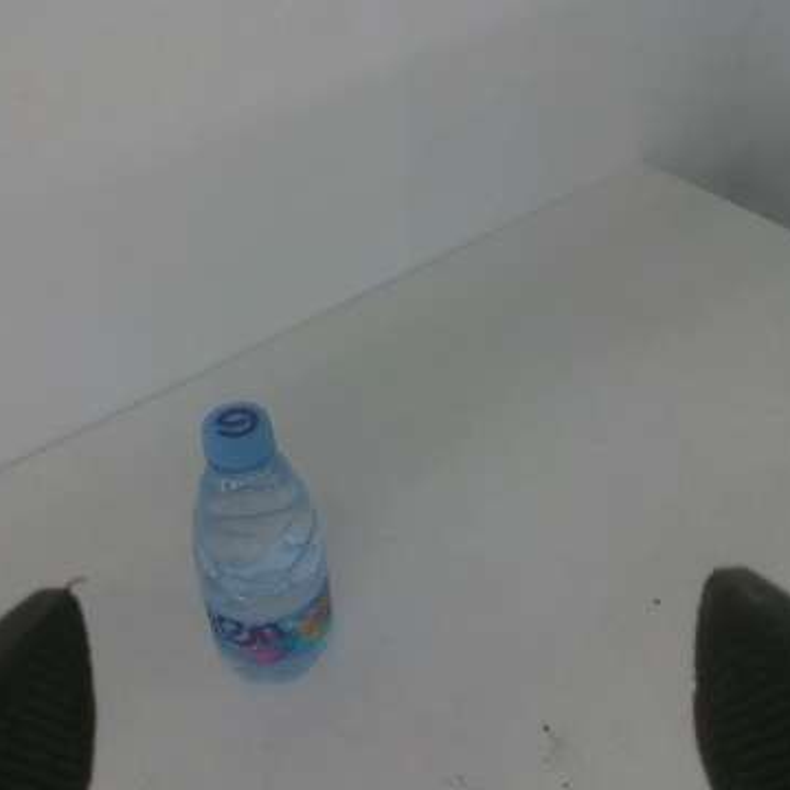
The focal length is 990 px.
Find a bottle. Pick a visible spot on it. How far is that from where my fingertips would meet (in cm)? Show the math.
Where the fingertips would meet: pixel (396, 653), depth ≈ 11.9 cm
Bottle: pixel (257, 538), depth ≈ 45.6 cm
Ahead = object depth - fingertip depth = 45.6 - 11.9 = 33.7 cm
Right of the fingertips ≈ -5.2 cm
Down from the fingertips ≈ 3.5 cm
Distance = √(ahead² + right² + down²) = √(33.7² + (-5.2)² + 3.5²) = 34.3 cm
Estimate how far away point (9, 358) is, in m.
0.625
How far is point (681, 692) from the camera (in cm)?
50.3
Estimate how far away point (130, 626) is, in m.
0.564
